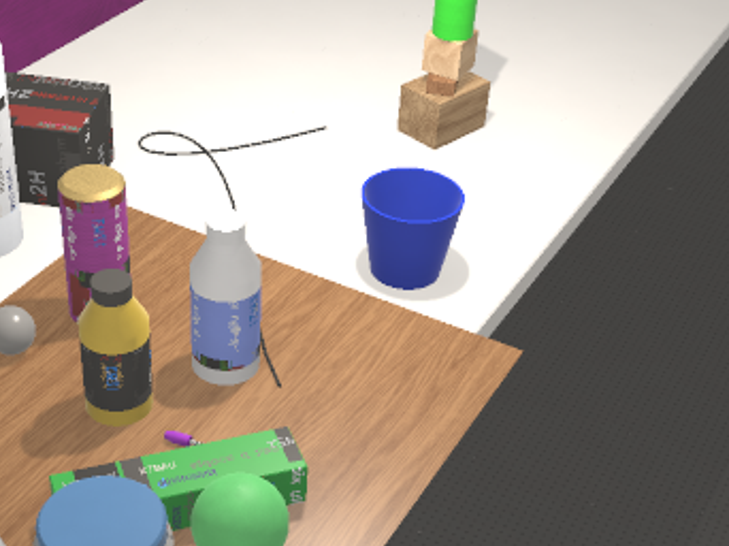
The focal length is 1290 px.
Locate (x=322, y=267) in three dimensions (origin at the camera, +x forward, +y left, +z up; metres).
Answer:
(1.171, 0.038, 0.005)

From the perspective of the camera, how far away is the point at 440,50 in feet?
4.346

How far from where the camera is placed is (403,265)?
1.130 metres

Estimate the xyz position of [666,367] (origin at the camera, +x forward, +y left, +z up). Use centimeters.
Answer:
(231.8, -53.7, -17.0)

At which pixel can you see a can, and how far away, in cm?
[92, 229], 101.1 cm

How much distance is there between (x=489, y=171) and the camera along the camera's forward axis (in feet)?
4.353

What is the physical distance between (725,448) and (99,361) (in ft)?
4.804

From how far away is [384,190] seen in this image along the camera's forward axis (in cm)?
116.6

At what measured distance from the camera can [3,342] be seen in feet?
3.337

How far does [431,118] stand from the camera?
1.340 meters

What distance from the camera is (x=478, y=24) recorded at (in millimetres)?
1612

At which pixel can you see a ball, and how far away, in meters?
(239, 523), 0.831 meters

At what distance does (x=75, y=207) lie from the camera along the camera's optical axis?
1001 mm
